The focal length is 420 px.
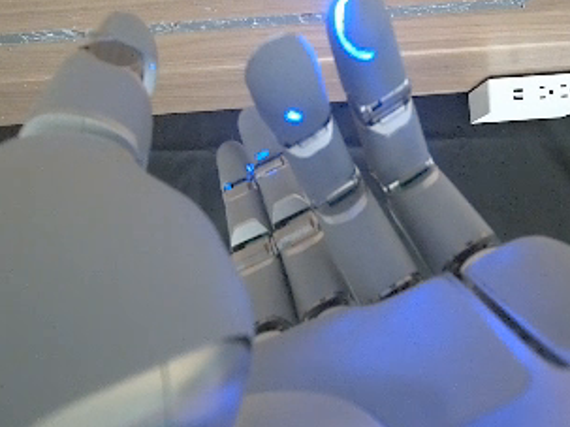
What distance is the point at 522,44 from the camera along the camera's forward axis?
0.443 meters

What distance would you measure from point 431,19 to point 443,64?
0.439 feet

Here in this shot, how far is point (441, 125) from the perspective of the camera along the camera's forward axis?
61.9cm

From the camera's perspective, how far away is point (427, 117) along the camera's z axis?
24.41 inches

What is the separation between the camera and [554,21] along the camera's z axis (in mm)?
389

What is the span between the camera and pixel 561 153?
0.607 meters

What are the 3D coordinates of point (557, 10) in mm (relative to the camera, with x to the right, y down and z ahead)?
(254, -174, 370)

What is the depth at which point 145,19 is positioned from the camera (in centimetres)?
34.9

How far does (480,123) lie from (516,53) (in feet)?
0.513

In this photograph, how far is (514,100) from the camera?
1.812 ft

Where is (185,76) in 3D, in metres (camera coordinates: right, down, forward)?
(-0.108, -0.140, 0.478)

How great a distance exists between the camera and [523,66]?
0.518 metres

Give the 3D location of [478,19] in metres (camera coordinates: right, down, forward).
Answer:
(0.182, -0.166, 0.378)

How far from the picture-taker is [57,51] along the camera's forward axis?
40.1cm
